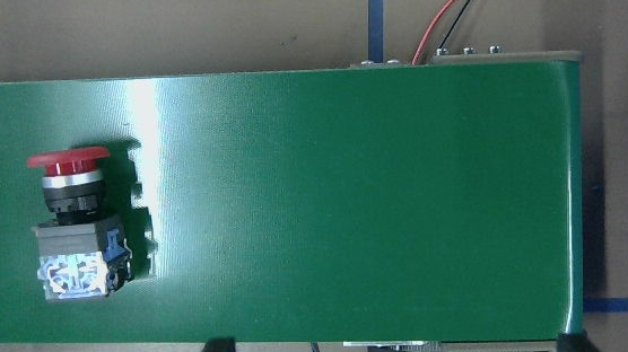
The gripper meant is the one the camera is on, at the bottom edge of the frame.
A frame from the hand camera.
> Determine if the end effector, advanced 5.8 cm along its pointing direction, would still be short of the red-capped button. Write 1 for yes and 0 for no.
1
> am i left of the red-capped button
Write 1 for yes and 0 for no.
0
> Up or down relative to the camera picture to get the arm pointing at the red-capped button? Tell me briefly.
Needs to go up.
